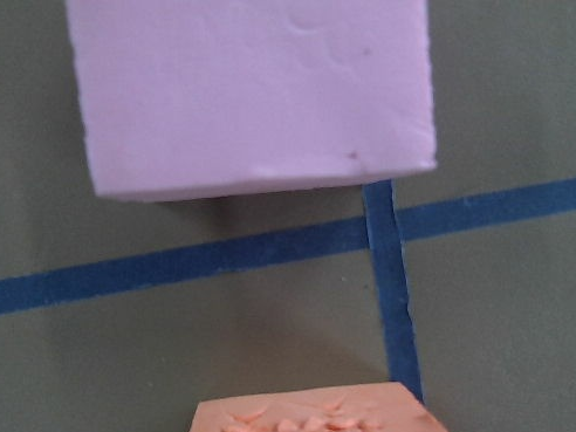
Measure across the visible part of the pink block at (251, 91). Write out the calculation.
Actual size ~ 6.0 cm
Opposite edges: (81, 102), (429, 80)
Size in the image = sqrt((429 - 81)**2 + (102 - 80)**2) = 349 px
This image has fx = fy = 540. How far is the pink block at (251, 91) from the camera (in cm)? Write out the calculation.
Distance from the camera = focal length * actual size / size in the image = 540 * 6.0 / 349 = 9.3 cm
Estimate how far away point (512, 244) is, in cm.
16.2
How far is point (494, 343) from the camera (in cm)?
16.5
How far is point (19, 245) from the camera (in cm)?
14.9
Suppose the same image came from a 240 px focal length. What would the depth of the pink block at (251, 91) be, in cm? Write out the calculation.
Distance from the camera = focal length * actual size / size in the image = 240 * 6.0 / 349 = 4.1 cm
